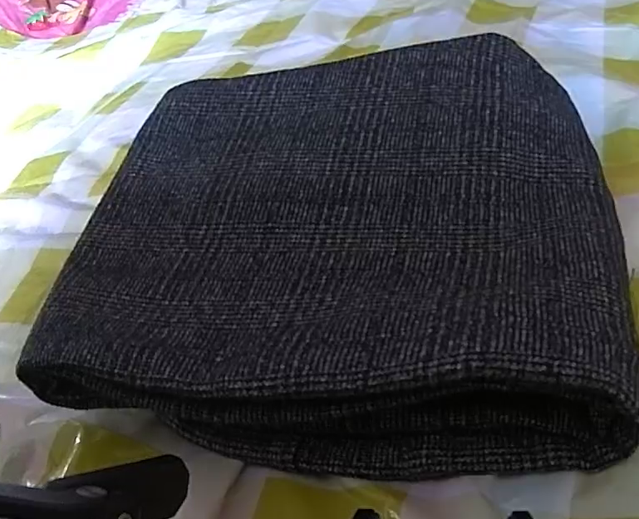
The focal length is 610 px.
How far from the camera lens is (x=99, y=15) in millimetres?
828

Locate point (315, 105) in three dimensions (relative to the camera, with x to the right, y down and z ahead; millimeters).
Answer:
(-4, -78, 305)

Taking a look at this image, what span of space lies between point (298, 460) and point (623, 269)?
0.13 m

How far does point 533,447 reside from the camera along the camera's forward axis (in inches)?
7.04

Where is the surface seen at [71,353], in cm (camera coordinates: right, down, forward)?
(-8.9, 2.9, 20.7)

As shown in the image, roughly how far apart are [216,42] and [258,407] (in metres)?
0.50

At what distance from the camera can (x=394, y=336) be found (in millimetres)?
188

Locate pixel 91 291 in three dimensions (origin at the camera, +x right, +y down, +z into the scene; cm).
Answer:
(-9.3, 0.9, 24.0)

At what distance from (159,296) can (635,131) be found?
0.26 metres

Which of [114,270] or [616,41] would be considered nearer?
[114,270]

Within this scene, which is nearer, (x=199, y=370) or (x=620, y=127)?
(x=199, y=370)

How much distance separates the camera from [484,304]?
0.622 feet

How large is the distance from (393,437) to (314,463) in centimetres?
2.9

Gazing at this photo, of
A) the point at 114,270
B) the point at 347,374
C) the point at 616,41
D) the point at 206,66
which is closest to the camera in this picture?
the point at 347,374

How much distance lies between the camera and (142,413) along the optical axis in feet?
0.79

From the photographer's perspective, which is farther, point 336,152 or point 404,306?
point 336,152

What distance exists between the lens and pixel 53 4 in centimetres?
86.5

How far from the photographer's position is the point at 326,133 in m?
0.29

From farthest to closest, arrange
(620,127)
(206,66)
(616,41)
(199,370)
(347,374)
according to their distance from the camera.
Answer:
(206,66) > (616,41) > (620,127) > (199,370) > (347,374)

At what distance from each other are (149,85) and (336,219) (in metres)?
0.37

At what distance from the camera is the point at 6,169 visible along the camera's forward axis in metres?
0.51

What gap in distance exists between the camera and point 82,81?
61.4 centimetres

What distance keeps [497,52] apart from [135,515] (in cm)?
27.7
